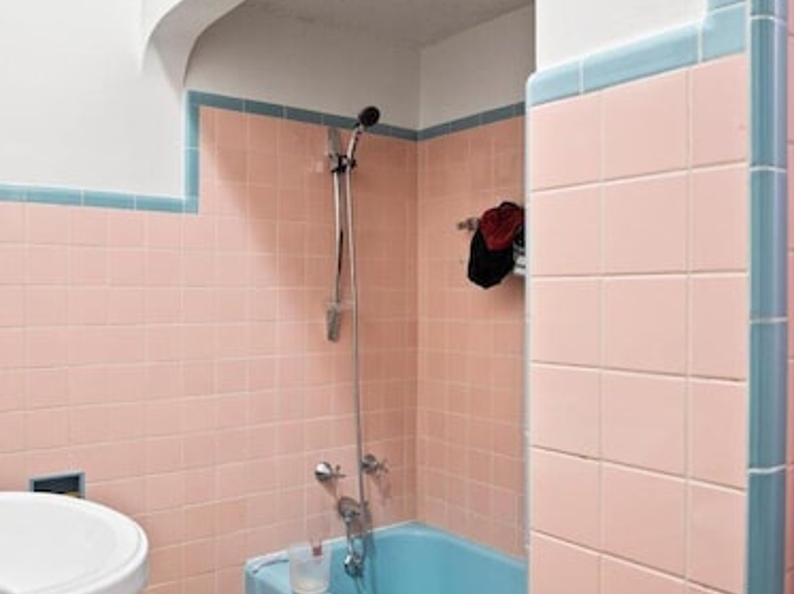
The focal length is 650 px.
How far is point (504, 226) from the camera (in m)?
2.170
